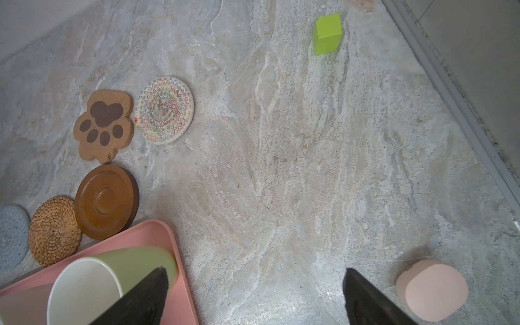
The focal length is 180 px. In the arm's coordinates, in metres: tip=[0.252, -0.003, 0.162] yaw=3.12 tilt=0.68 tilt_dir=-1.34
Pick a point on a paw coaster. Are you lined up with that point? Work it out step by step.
Paw coaster: at (103, 126)
Where the gripper would land if lowered straight down: (275, 236)
Gap right in the image ~ -0.293 m
Gap up in the image ~ 0.162 m
Image right, in the arm's axes = (cos(yaw), sin(yaw)) = (cos(3.12), sin(3.12)) = (-1.000, 0.022)
Image up, in the arm's axes = (-sin(yaw), cos(yaw)) = (-0.022, -1.000)
Move = gap right * image right + gap up * image up = -0.293 * (-1.000, 0.022) + 0.162 * (-0.022, -1.000) = (0.289, -0.168) m
Target = tip + move = (0.252, -0.003) + (0.289, -0.168) = (0.541, -0.171) m
Length of the move = sqrt(0.289**2 + (-0.168)**2) = 0.334 m
Lined up (within 0.02 m)? 0.334 >= 0.02, so no
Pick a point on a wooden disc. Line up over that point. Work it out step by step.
Wooden disc: at (107, 195)
Where the gripper would land if lowered straight down: (275, 236)
Gap right in the image ~ -0.271 m
Gap up in the image ~ 0.051 m
Image right, in the arm's axes = (cos(yaw), sin(yaw)) = (cos(3.12), sin(3.12)) = (-1.000, 0.022)
Image up, in the arm's axes = (-sin(yaw), cos(yaw)) = (-0.022, -1.000)
Move = gap right * image right + gap up * image up = -0.271 * (-1.000, 0.022) + 0.051 * (-0.022, -1.000) = (0.270, -0.057) m
Target = tip + move = (0.252, -0.003) + (0.270, -0.057) = (0.522, -0.060) m
Length of the move = sqrt(0.270**2 + (-0.057)**2) = 0.276 m
Lined up before the move (within 0.02 m)? 0.276 >= 0.02, so no
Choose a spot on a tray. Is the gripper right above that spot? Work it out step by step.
Tray: at (152, 231)
Where the gripper would land if lowered straight down: (275, 236)
Gap right in the image ~ -0.183 m
Gap up in the image ~ 0.001 m
Image right, in the arm's axes = (cos(yaw), sin(yaw)) = (cos(3.12), sin(3.12)) = (-1.000, 0.022)
Image up, in the arm's axes = (-sin(yaw), cos(yaw)) = (-0.022, -1.000)
Move = gap right * image right + gap up * image up = -0.183 * (-1.000, 0.022) + 0.001 * (-0.022, -1.000) = (0.183, -0.005) m
Target = tip + move = (0.252, -0.003) + (0.183, -0.005) = (0.435, -0.008) m
Length of the move = sqrt(0.183**2 + (-0.005)**2) = 0.183 m
Lined up (within 0.02 m)? 0.183 >= 0.02, so no
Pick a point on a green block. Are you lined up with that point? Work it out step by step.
Green block: at (327, 33)
Where the gripper would land if lowered straight down: (275, 236)
Gap right in the image ~ 0.075 m
Gap up in the image ~ 0.247 m
Image right, in the arm's axes = (cos(yaw), sin(yaw)) = (cos(3.12), sin(3.12)) = (-1.000, 0.022)
Image up, in the arm's axes = (-sin(yaw), cos(yaw)) = (-0.022, -1.000)
Move = gap right * image right + gap up * image up = 0.075 * (-1.000, 0.022) + 0.247 * (-0.022, -1.000) = (-0.080, -0.245) m
Target = tip + move = (0.252, -0.003) + (-0.080, -0.245) = (0.172, -0.248) m
Length of the move = sqrt((-0.080)**2 + (-0.245)**2) = 0.258 m
Lined up (within 0.02 m)? 0.258 >= 0.02, so no
